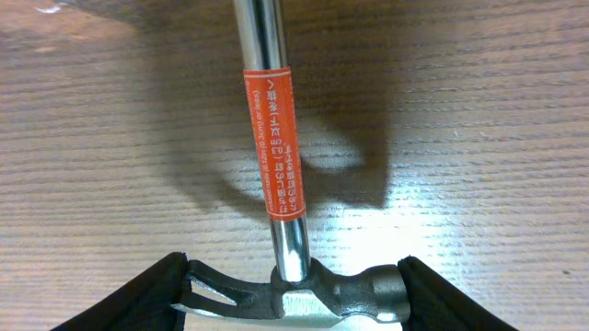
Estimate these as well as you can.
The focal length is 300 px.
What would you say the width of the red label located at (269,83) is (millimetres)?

10 mm

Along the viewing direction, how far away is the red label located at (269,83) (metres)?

0.067 m

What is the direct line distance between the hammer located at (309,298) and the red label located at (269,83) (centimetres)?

5.9 cm

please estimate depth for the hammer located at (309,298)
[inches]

3.3 in

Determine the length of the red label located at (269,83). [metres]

0.038 m

